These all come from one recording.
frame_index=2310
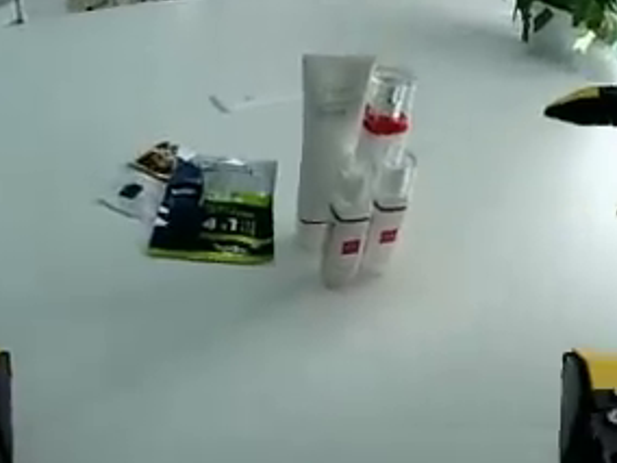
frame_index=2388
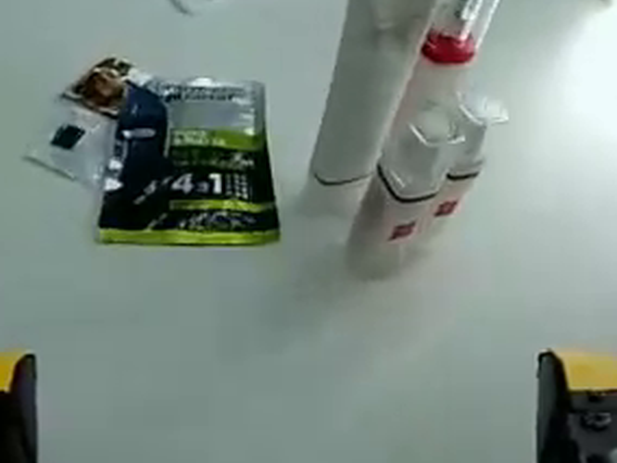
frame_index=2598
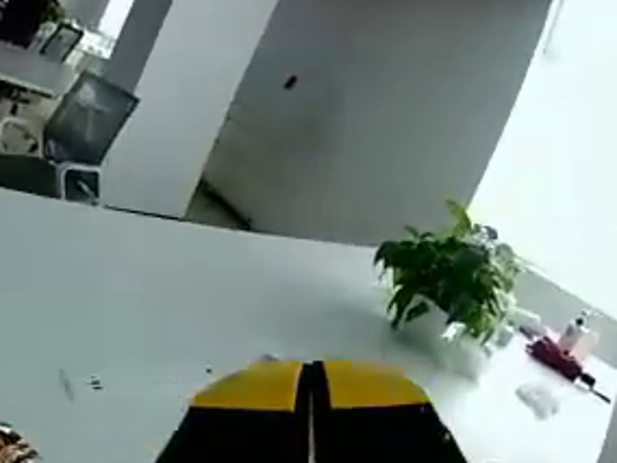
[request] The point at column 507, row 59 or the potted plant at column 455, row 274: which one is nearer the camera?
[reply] the potted plant at column 455, row 274
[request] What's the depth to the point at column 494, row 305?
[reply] about 106.2 cm
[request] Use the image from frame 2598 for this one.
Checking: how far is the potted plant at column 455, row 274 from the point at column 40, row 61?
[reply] about 279.5 cm
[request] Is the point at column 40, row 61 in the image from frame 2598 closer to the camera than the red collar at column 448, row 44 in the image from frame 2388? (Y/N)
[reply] N
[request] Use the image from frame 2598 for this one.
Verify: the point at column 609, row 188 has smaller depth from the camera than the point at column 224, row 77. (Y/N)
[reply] Y
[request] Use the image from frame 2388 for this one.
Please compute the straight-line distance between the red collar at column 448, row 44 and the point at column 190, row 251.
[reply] about 19.8 cm
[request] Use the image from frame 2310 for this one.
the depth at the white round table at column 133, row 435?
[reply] about 28.2 cm
